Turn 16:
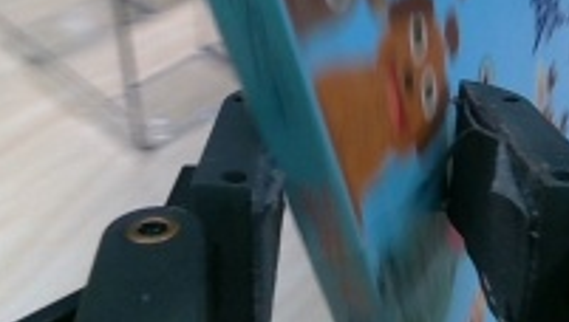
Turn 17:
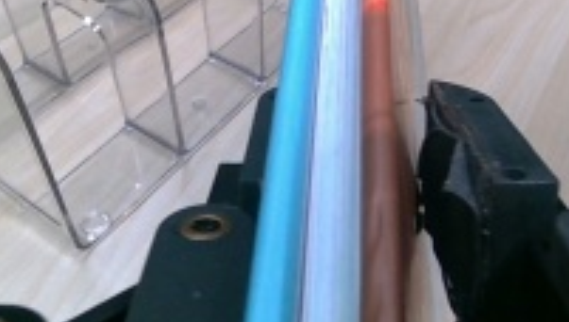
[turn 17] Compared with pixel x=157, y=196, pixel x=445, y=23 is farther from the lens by 10.1 cm.
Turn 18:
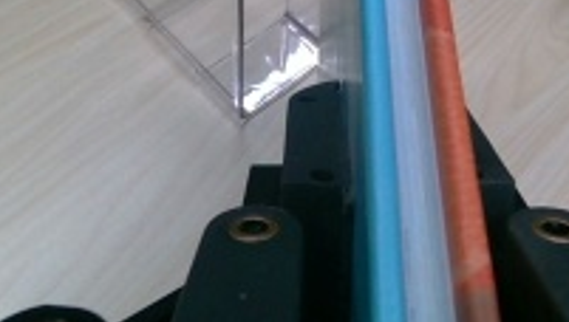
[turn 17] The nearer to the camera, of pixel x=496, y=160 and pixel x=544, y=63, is pixel x=496, y=160.
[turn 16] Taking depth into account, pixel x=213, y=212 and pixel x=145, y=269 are 1.3 cm apart.
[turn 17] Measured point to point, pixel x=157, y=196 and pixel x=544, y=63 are 28.4 cm apart.
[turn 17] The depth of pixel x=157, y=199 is 35.4 cm.
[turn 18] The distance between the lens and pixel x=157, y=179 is 37.6 cm.
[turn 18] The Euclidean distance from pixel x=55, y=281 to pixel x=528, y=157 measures 29.4 cm.
